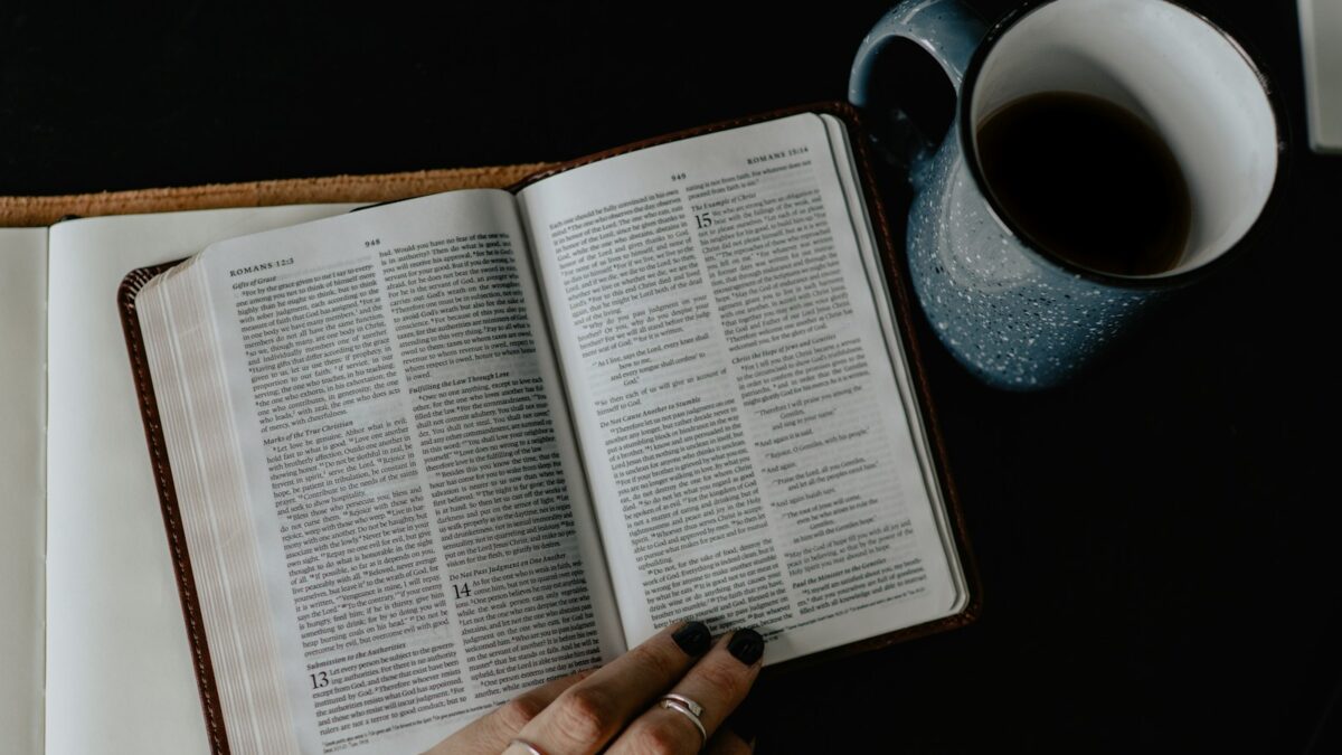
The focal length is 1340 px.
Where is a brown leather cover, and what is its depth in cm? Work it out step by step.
Position in the image: (530, 176)
Endpoints: (154, 452), (919, 358)
Span in the image = sqrt((919 - 154)^2 + (452 - 358)^2) = 771 px
Actual span ≈ 23.0 cm
Depth = focal length * actual span / span in the image = 1340 * 23.0 / 771 = 40.0 cm
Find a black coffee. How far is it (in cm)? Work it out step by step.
Position in the image: (1086, 181)
Endpoints: (986, 118), (1185, 246)
Span in the image = sqrt((1185 - 986)^2 + (246 - 118)^2) = 237 px
Actual span ≈ 6.5 cm
Depth = focal length * actual span / span in the image = 1340 * 6.5 / 237 = 36.8 cm
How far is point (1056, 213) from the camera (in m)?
0.368
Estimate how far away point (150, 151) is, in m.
0.429
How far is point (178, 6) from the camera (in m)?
0.436
